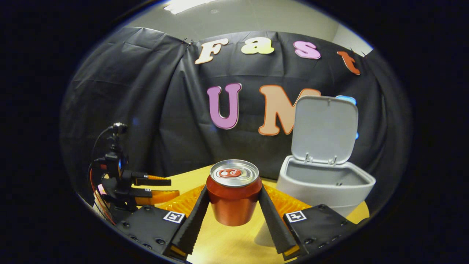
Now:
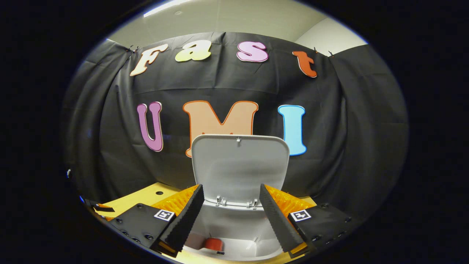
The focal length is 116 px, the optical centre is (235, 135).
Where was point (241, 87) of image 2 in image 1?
[305, 78]
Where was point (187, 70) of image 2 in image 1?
[256, 61]
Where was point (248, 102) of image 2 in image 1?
[313, 90]
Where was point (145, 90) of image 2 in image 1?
[216, 75]
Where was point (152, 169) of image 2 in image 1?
[214, 149]
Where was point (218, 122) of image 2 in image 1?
[290, 104]
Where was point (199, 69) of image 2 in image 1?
[267, 61]
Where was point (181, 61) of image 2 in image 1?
[249, 53]
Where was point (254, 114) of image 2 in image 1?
hidden
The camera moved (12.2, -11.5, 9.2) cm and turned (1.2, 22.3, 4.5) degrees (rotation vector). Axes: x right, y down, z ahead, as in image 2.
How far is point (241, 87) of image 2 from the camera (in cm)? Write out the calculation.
In image 1: (305, 78)
Lens distortion: too large to triangulate
Estimated depth ≈ 51.0 cm
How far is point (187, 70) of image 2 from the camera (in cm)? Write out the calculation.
In image 1: (256, 61)
Lens distortion: too large to triangulate
Estimated depth ≈ 48.0 cm
